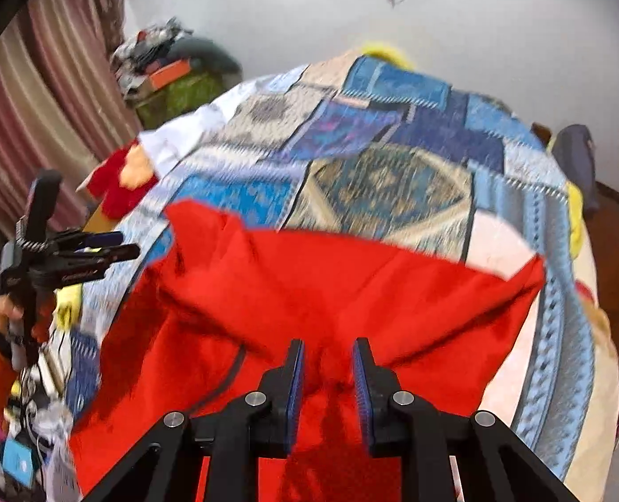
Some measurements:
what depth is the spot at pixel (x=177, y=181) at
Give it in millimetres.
Roughly 519 mm from the viewpoint.
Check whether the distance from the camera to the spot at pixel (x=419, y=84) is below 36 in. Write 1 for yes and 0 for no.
1
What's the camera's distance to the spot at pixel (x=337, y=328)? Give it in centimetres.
It's 23.9 cm away.
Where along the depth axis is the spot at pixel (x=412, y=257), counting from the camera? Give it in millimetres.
256 mm.
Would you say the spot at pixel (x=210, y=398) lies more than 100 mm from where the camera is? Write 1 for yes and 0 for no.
1
